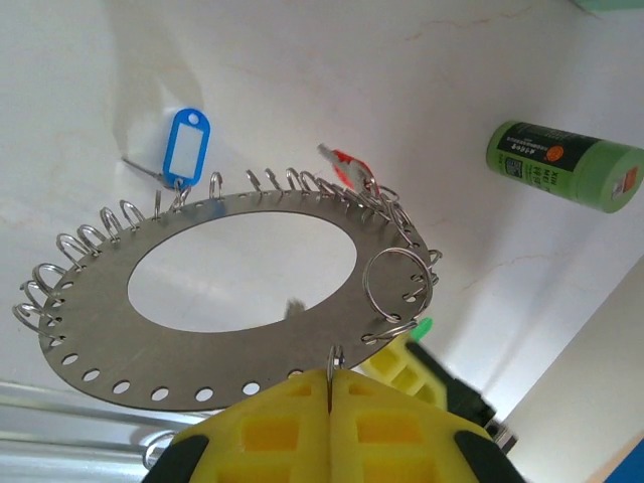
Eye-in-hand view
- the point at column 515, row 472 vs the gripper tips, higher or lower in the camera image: lower
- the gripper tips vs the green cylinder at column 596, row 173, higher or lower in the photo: lower
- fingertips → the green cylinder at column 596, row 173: 28 cm
